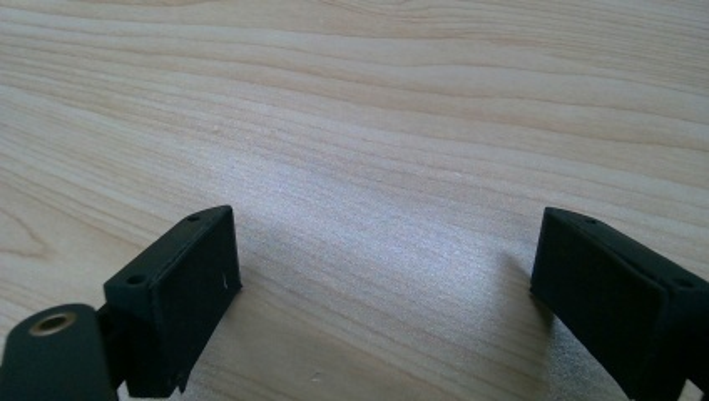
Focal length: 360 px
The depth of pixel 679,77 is 140 millimetres.
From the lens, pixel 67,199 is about 114 millimetres away.
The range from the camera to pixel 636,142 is 125 millimetres.
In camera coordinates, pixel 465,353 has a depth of 93 millimetres.
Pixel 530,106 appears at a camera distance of 133 millimetres.
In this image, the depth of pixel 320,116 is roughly 130 millimetres.
